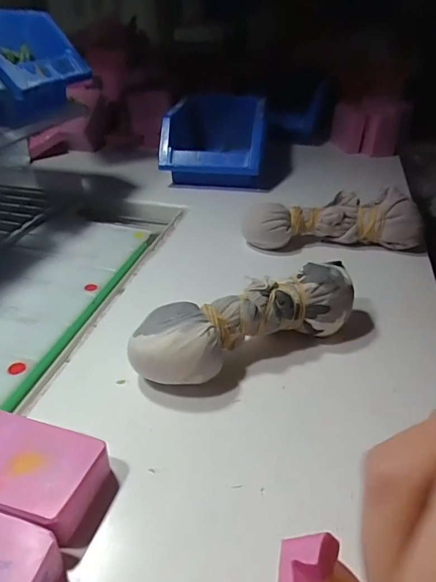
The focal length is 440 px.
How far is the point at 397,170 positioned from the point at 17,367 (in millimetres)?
595

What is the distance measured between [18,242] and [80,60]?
0.188 meters

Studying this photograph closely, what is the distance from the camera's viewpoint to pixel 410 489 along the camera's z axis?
0.099 m

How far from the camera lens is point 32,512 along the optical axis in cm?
18.8

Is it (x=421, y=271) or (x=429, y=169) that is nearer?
(x=421, y=271)

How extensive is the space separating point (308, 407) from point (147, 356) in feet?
0.336

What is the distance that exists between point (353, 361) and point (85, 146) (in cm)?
53.9

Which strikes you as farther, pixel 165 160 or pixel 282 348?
pixel 165 160

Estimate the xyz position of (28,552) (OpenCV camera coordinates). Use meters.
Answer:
(-0.075, 0.103, 0.175)

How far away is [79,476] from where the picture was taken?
0.673 feet

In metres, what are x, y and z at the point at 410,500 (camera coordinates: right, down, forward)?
(0.043, 0.046, 0.098)

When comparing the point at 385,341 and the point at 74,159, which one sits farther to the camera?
the point at 74,159

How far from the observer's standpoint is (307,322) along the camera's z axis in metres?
0.300

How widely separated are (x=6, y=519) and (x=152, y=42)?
3.150 ft

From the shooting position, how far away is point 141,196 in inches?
21.56

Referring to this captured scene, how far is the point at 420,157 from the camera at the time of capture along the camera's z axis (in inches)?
31.11

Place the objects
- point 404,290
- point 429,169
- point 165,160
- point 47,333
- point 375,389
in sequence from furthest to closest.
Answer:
point 429,169
point 165,160
point 404,290
point 47,333
point 375,389

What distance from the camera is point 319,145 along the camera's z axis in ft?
2.376

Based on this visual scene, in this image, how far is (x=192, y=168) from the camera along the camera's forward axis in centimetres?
53.7

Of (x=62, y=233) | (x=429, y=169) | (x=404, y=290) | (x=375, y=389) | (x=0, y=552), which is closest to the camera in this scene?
(x=0, y=552)

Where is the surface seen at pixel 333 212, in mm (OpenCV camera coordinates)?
(109, -74, 414)

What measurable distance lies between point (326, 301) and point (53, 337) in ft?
0.621

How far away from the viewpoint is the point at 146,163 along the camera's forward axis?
630 mm
